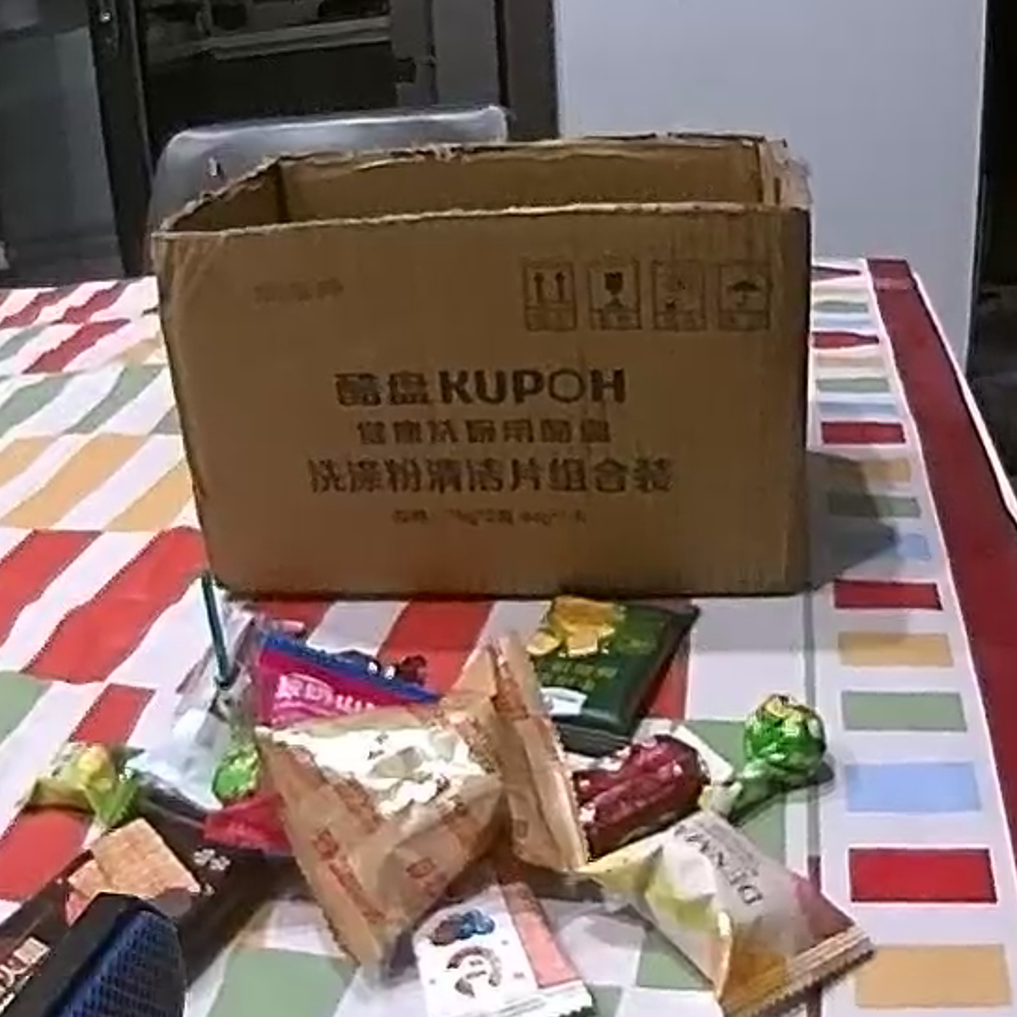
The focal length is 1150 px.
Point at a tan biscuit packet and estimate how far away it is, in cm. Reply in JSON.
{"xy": [736, 911], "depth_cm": 26.6}
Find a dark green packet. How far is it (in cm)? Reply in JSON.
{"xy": [601, 652], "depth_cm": 39.0}
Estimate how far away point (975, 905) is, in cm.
29.6
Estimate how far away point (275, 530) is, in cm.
42.3
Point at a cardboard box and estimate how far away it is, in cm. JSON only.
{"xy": [519, 364], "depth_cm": 38.5}
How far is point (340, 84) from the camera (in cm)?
338.8
